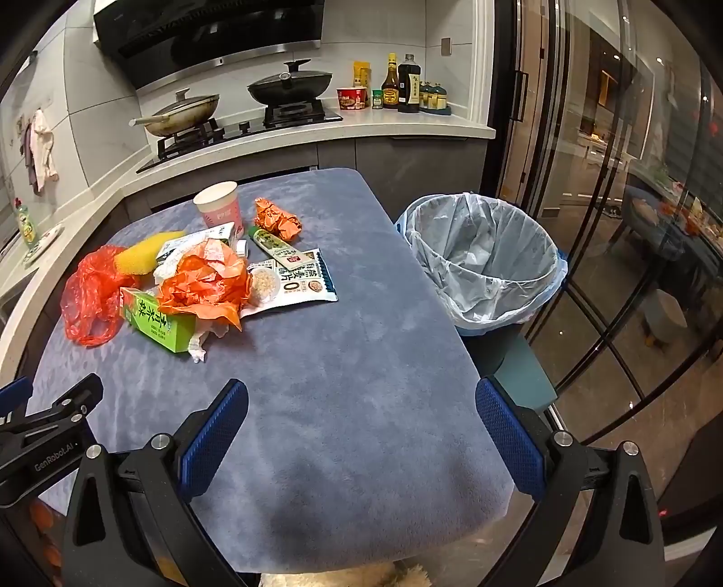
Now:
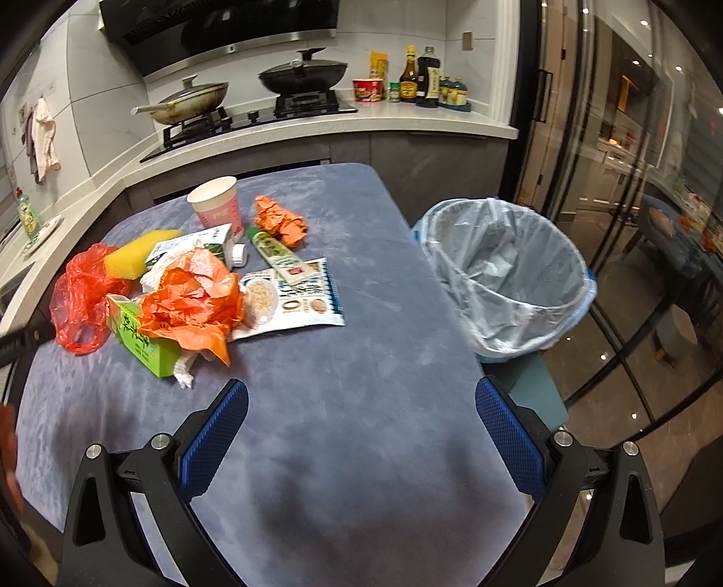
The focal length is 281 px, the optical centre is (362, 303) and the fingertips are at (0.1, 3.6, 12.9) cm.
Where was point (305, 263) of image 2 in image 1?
[301, 252]
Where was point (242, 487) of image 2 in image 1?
[253, 442]
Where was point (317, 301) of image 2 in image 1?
[313, 282]
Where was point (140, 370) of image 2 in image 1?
[155, 352]
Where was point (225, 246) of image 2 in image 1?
[230, 241]
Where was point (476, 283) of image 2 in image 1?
[451, 263]
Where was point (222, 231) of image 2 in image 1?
[226, 228]
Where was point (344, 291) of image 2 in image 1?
[336, 275]
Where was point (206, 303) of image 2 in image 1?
[218, 285]
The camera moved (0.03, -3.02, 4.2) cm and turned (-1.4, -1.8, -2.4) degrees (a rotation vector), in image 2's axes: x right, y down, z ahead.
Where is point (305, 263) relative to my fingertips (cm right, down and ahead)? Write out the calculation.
Same point in image 1: (301, 252)
Lens distortion: small
Corrected for the turn = (301, 252) rotated by (1.4, 1.8, 2.4) degrees = (312, 243)
Shift in y = 243 - 263 = -20 px
Pixels from centre = 243 - 303 = -60 px
Depth = (focal length * move down - pixels from centre * move ahead) / shift = (281 * (-3.02) - (-60) * 4.2) / (-20) = (-848.62 - (-252)) / (-20) = -596.62 / (-20) = 29.8 cm
Right of the camera ~ -6.3 cm
Down from the camera ~ -4.5 cm
From the fingertips = (right, down, depth) - fingertips = (-6.3, -4.5, 29.8) - (0.1, 3.6, 12.9) = (-6.4, -8.1, 16.9) cm
Would closing now pinch that exact spot? no
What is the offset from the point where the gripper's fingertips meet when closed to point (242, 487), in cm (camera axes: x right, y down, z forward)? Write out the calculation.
Same point in image 1: (253, 442)
Lens distortion: too large to triangulate
Estimated depth ~ 15.8 cm
Right of the camera ~ -8.7 cm
Down from the camera ~ 13.4 cm
From the fingertips = (right, down, depth) - fingertips = (-8.7, 13.4, 15.8) - (0.1, 3.6, 12.9) = (-8.8, 9.8, 2.9) cm
Would closing now pinch that exact spot? no
